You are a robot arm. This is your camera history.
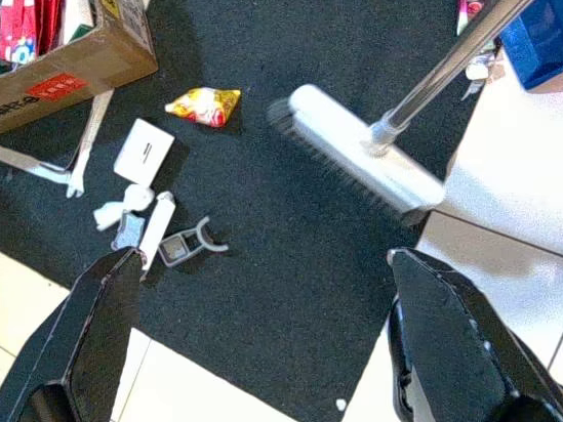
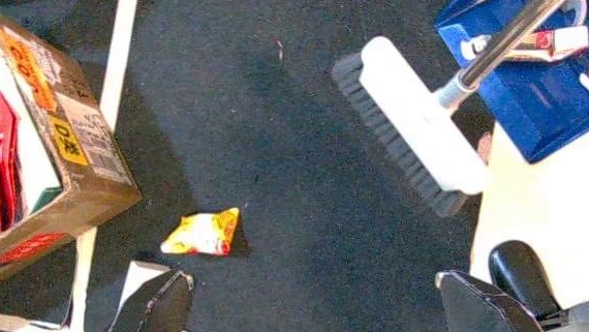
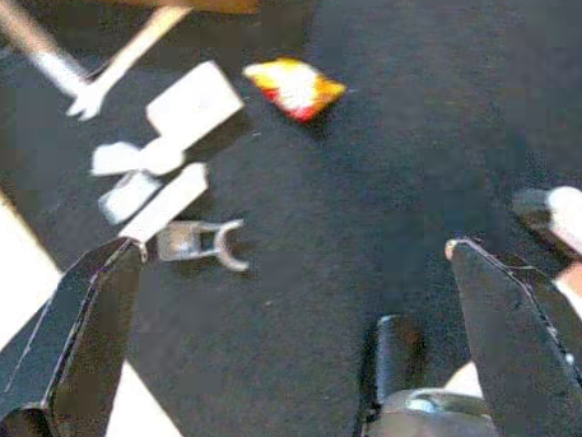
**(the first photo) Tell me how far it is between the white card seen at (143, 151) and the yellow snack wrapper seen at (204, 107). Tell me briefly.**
~0.131 metres

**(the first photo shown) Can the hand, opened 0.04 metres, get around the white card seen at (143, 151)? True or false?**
false

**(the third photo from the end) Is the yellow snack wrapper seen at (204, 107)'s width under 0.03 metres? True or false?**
false

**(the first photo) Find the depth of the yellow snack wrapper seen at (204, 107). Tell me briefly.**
Estimated at 0.710 metres.

